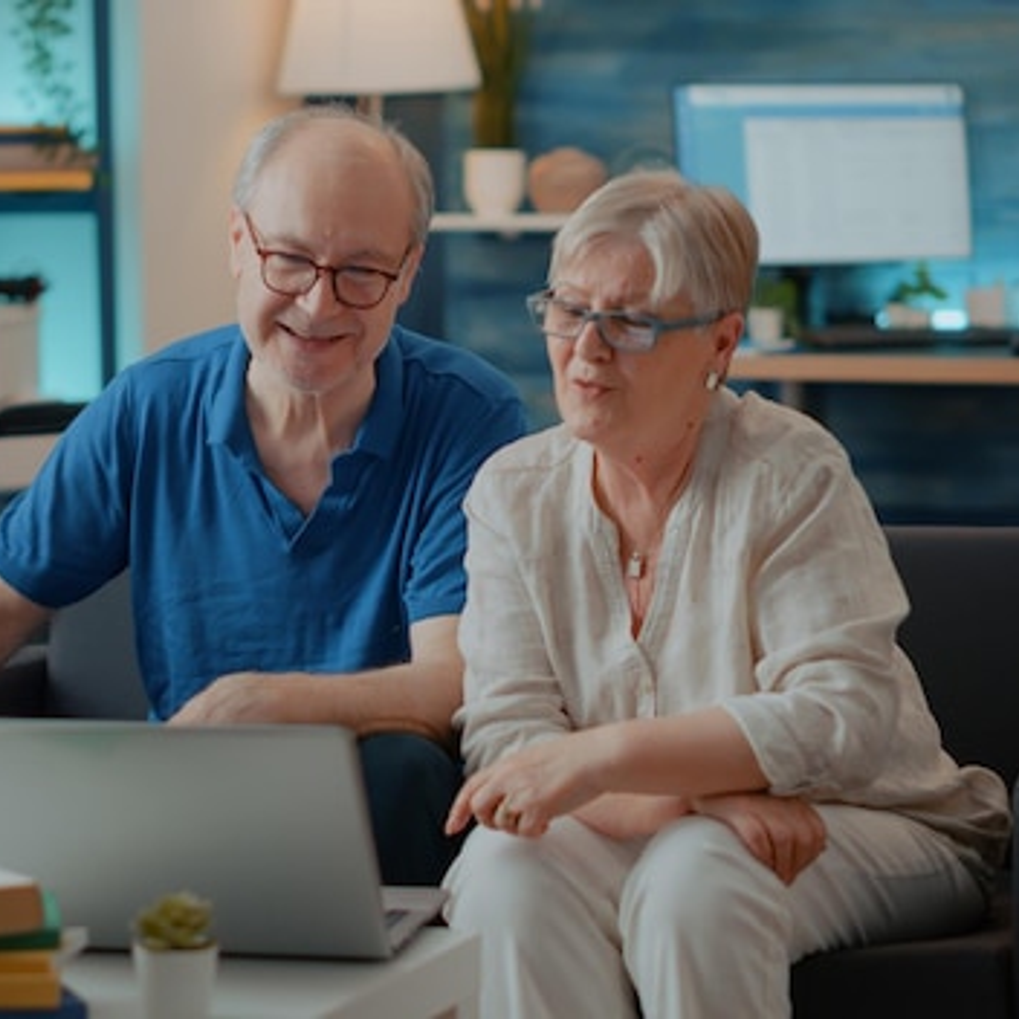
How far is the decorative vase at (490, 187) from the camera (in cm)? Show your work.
Edges: (494, 148), (494, 218)
Physical size ≈ 14.6 cm
Size in pixels = 218 − 148 = 70 px
Focal length ≈ 2700 px
Depth = focal length × physical size ÷ size in pixels = 2700 × 14.6 ÷ 70 = 563.1 cm
